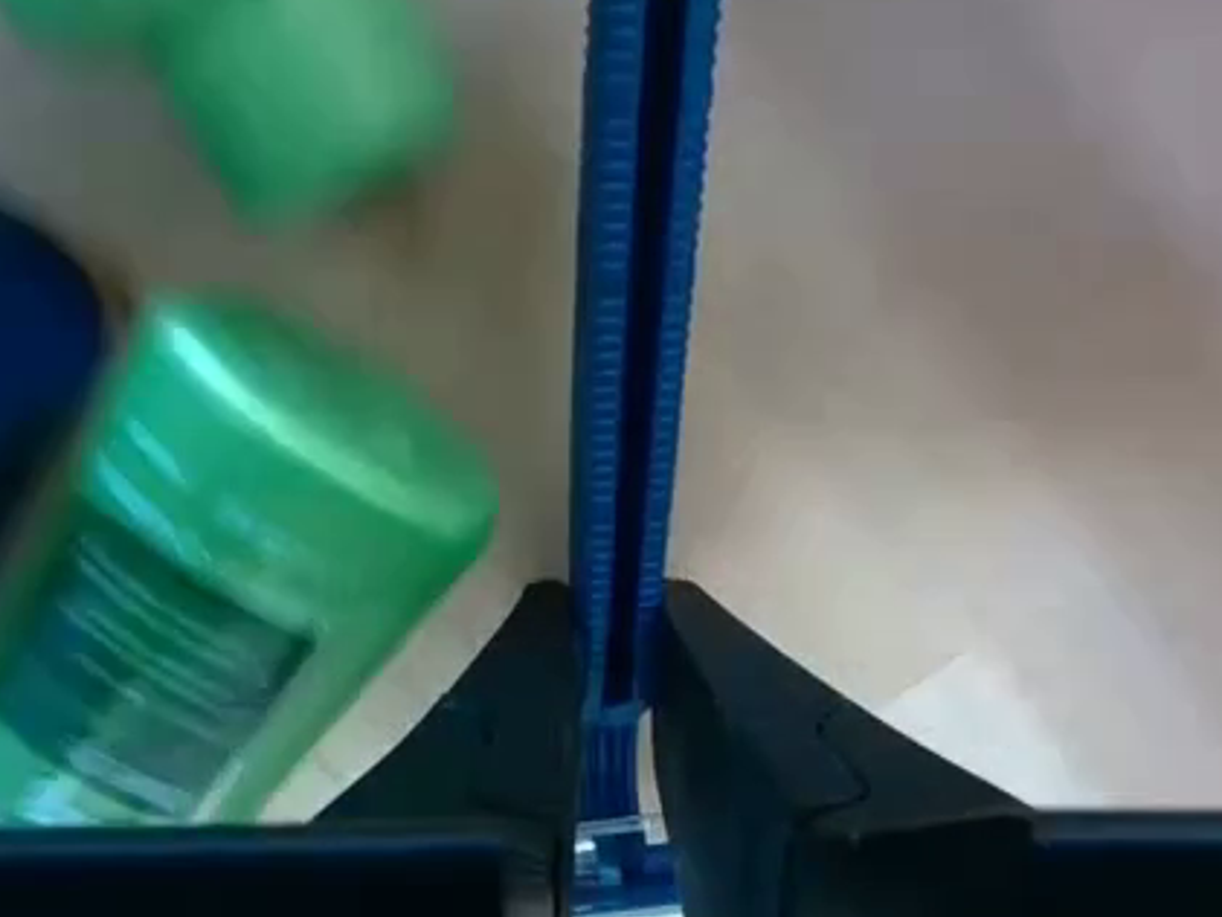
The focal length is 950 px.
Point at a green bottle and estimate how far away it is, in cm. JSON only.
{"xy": [265, 520], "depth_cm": 8.9}
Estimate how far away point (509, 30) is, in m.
0.095
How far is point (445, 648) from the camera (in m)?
0.125
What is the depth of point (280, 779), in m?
0.108
